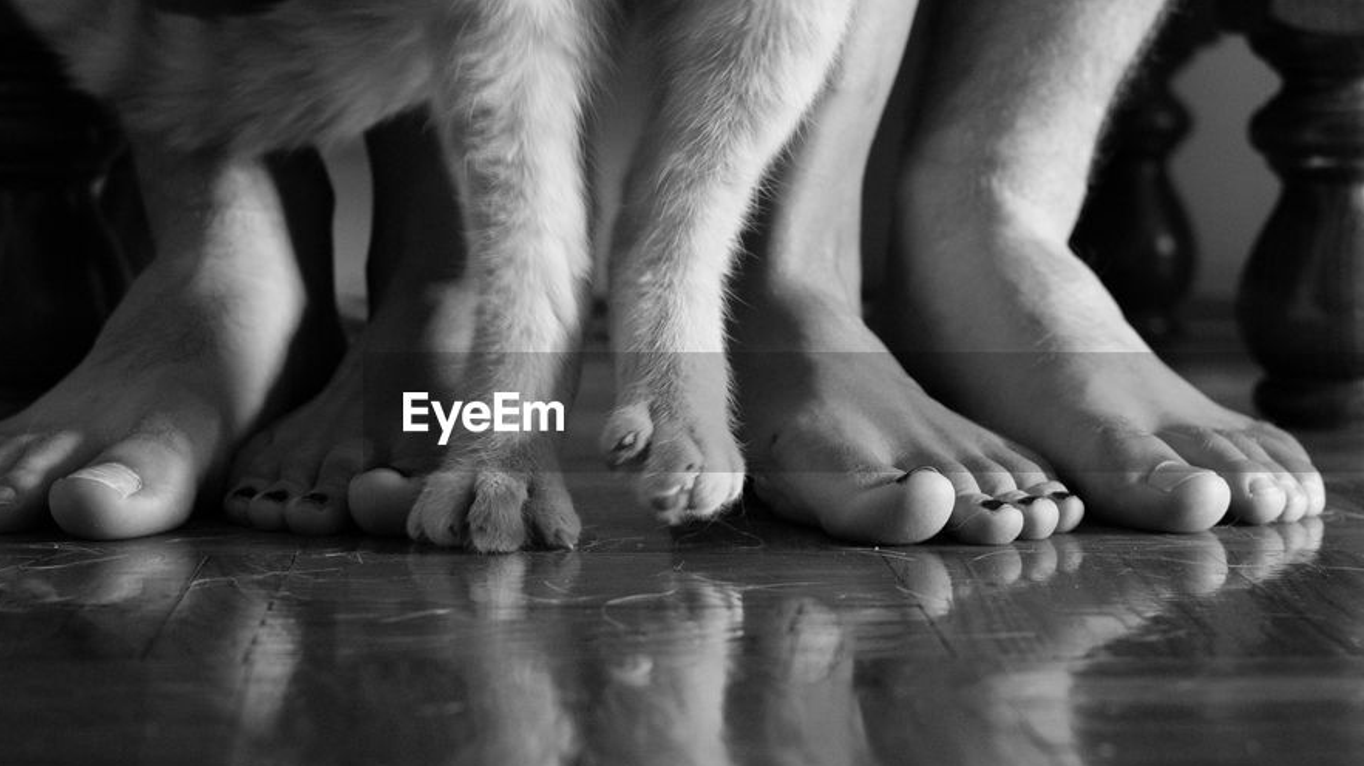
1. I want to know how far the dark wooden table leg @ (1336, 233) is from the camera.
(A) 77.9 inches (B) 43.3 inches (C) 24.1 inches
B
